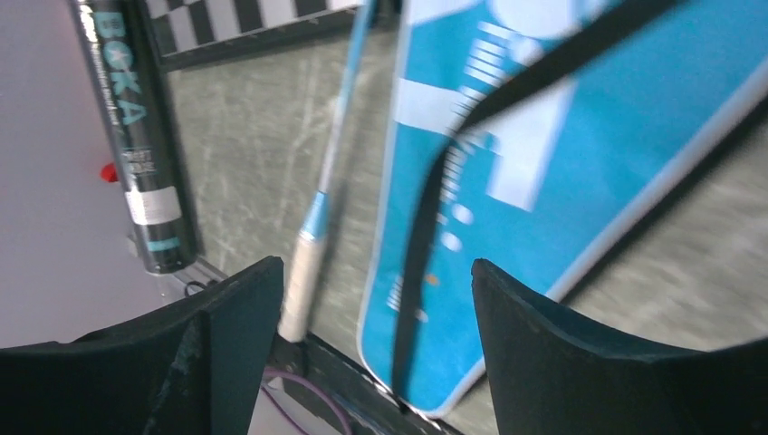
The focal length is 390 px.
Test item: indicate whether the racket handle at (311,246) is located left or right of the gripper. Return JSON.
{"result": "left"}

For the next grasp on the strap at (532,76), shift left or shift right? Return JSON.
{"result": "right"}

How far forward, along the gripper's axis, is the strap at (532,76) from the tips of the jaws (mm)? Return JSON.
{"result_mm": 108}

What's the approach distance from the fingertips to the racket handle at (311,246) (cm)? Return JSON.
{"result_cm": 12.1}

